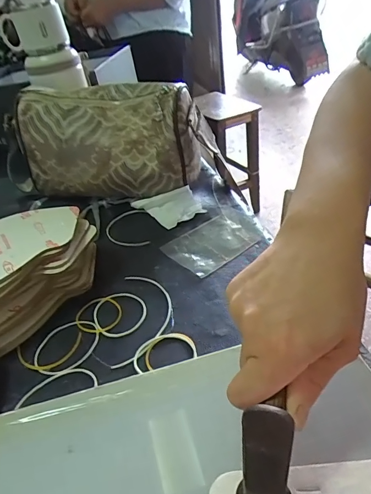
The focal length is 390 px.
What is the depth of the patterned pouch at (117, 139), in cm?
51.9
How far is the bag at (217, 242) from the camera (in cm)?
45.2
